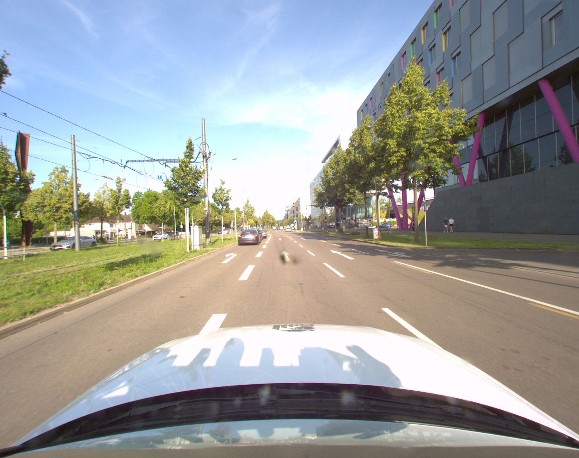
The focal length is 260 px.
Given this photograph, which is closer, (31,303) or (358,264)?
(31,303)

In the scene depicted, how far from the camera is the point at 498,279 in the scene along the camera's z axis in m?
6.90

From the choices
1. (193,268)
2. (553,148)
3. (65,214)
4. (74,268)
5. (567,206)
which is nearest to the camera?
(193,268)

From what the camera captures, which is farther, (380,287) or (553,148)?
(553,148)

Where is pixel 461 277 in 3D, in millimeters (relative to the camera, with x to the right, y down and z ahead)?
(4895, 1361, 7333)

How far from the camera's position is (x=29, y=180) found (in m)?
15.9

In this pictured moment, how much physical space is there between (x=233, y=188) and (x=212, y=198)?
714 centimetres

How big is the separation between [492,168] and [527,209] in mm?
7321

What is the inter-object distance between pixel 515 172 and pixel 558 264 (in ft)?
66.5

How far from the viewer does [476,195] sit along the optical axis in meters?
26.2

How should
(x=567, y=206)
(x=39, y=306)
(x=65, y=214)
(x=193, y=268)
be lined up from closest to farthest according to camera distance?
(x=39, y=306)
(x=193, y=268)
(x=567, y=206)
(x=65, y=214)

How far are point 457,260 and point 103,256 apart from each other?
2174 cm

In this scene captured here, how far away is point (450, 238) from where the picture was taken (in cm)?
2106

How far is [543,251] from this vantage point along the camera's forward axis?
11773 millimetres

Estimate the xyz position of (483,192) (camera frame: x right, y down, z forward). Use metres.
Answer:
(19.16, -3.56, 25.27)

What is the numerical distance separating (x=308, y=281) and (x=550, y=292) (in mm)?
5345

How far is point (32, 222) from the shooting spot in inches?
1343

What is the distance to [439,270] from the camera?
8.62m

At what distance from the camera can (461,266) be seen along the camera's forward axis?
9.29 metres

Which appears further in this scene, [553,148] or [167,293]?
[553,148]

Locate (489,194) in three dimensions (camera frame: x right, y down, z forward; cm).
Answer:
(1916, -331, 2456)

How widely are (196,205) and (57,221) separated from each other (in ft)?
120

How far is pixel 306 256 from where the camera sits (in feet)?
46.5
